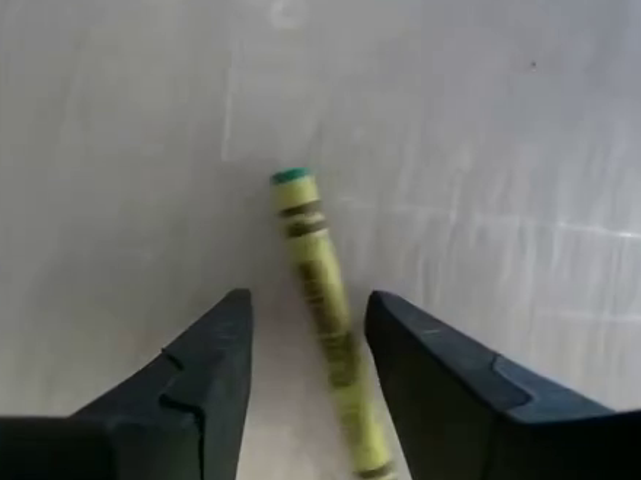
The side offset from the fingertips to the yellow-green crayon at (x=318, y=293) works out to 0.3 cm left.
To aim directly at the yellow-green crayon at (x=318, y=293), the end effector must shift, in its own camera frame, up.
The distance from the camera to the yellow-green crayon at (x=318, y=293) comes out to 9.2 cm.
